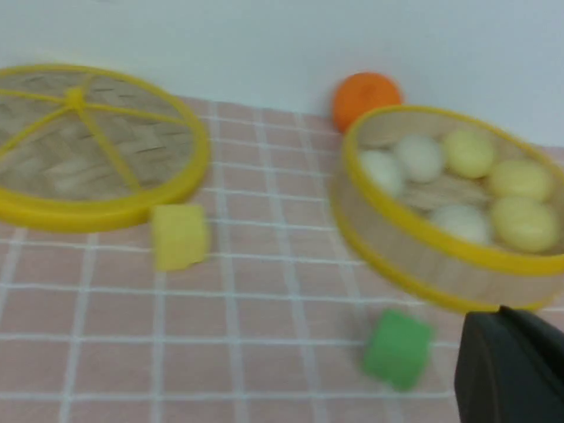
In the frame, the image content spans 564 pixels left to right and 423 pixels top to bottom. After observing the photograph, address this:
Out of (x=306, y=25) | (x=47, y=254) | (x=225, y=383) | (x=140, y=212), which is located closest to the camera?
(x=225, y=383)

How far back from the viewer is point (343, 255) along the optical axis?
1.514 feet

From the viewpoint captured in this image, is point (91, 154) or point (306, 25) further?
point (306, 25)

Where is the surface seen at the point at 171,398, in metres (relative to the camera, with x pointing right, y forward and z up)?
(-0.067, 0.325, -0.114)

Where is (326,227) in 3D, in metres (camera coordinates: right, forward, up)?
(0.041, 0.483, -0.015)

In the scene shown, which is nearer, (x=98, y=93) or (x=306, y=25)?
(x=98, y=93)

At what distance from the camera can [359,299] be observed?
42.6cm

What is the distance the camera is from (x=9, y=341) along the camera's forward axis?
0.328 meters

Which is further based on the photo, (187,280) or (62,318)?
(187,280)

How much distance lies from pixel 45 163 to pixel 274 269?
0.646 feet

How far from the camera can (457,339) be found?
0.417 meters

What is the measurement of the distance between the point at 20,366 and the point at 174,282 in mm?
114

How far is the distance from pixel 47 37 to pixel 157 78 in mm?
110

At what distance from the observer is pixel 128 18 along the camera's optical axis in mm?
530

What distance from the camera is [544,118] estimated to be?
656 mm

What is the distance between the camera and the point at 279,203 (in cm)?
49.2

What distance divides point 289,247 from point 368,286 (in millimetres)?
74

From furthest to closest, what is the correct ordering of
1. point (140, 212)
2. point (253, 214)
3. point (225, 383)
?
point (253, 214) → point (140, 212) → point (225, 383)

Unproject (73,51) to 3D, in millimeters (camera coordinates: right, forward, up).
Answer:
(-211, 545, 162)

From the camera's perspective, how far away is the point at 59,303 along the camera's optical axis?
14.03 inches

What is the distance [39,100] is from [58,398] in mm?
265

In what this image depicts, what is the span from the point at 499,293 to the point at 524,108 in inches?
12.78

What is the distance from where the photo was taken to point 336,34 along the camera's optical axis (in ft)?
1.837
